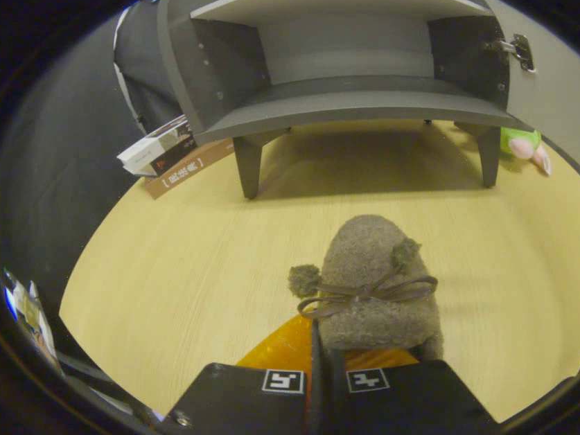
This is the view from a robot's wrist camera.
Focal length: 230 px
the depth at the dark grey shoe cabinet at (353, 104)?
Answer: Looks like 187mm.
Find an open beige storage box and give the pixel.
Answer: I can't tell, because I don't see any open beige storage box.
